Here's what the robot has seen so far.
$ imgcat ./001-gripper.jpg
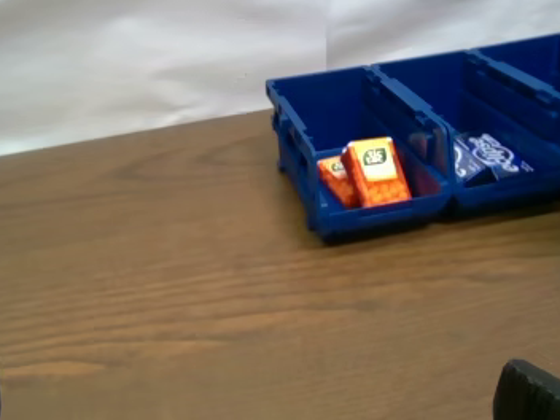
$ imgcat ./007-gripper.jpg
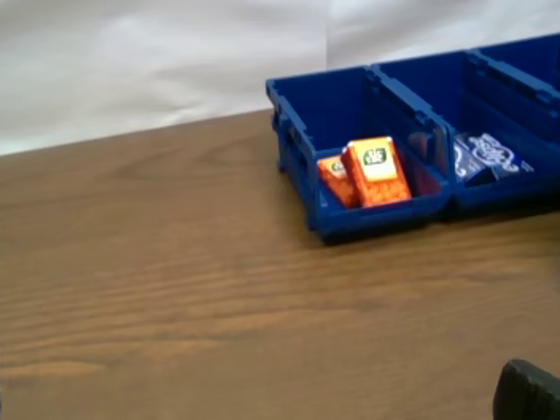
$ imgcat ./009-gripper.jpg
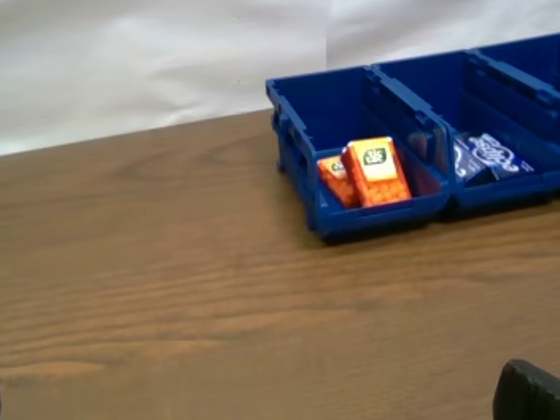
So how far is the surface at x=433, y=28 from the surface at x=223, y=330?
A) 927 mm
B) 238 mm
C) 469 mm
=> C)
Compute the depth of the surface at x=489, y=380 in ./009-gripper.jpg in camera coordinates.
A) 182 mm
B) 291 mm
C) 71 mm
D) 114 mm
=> B)
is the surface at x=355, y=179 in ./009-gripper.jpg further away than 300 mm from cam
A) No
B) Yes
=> B)
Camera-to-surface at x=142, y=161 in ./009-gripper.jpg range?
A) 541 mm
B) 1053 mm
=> A)
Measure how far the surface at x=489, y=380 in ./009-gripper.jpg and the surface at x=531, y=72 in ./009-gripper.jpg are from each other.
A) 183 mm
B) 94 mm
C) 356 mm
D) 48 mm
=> C)
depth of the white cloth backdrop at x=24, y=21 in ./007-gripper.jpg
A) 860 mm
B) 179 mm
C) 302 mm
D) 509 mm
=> D)
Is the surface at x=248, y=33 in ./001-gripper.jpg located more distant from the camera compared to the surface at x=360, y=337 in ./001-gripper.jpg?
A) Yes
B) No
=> A)
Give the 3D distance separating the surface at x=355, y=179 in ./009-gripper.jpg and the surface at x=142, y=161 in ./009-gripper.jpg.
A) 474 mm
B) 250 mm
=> B)
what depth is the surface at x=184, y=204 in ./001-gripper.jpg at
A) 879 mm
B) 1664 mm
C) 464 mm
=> C)
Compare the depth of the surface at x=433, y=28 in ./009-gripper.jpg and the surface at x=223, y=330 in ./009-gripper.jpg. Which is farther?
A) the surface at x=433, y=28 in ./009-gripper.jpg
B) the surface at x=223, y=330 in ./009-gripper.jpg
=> A)
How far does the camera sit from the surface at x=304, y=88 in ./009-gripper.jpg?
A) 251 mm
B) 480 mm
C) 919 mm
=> B)
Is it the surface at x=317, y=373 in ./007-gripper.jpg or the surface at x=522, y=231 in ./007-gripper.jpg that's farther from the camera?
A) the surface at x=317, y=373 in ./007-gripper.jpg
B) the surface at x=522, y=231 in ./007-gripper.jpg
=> B)
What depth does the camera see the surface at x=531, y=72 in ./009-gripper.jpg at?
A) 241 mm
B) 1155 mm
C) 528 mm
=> C)
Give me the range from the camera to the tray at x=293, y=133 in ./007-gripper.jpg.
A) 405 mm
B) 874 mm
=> A)
